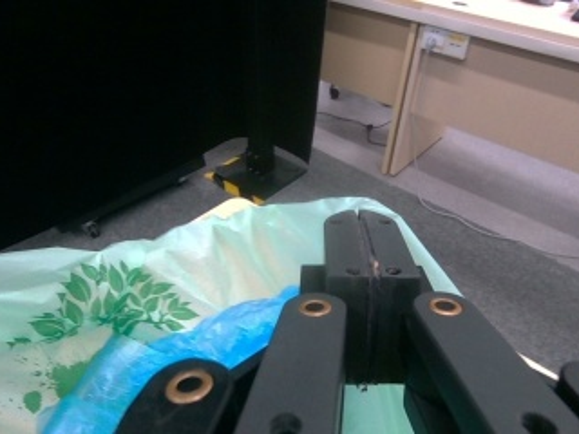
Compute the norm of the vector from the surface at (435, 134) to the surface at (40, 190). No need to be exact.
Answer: 171 centimeters.
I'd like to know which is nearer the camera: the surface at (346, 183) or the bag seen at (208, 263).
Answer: The bag seen at (208, 263).
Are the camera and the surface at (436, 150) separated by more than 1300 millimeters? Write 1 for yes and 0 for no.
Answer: 1
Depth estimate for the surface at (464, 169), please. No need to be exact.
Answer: 187 centimeters.
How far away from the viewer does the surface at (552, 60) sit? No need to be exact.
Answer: 119 centimeters.
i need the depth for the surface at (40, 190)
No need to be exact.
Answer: 121 centimeters.
